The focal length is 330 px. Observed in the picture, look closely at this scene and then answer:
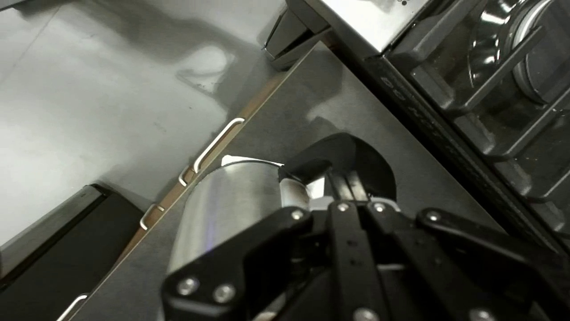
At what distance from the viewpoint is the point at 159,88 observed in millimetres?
1178

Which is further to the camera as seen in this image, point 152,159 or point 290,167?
point 152,159

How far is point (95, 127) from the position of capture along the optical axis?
118.3 cm

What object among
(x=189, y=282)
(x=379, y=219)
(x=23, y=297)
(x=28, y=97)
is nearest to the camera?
(x=189, y=282)

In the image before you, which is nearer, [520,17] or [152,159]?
[520,17]

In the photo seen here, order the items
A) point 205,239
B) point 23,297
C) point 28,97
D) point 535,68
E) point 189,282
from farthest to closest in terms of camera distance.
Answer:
point 28,97
point 23,297
point 535,68
point 205,239
point 189,282

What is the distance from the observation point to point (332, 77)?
35.2 cm

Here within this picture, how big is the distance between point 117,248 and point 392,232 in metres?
1.062

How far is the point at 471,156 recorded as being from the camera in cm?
30.6

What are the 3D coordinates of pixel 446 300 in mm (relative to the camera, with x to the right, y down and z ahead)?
(36, 32, 74)

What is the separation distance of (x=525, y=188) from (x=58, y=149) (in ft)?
4.487

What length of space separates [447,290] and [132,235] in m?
1.174

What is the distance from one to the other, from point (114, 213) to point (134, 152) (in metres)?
0.237

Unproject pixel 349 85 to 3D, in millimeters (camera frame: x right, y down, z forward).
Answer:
(70, -82, 356)

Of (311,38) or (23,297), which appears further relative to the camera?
(23,297)

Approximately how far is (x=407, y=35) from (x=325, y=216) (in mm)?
208

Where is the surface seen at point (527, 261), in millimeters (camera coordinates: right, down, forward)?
(71, 30, 96)

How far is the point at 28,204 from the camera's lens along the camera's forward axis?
1.213m

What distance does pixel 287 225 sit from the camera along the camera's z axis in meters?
0.113

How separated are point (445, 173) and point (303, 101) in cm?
19.1

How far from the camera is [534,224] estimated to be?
331mm

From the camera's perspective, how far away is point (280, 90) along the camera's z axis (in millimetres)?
348

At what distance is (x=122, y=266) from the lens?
37.4cm
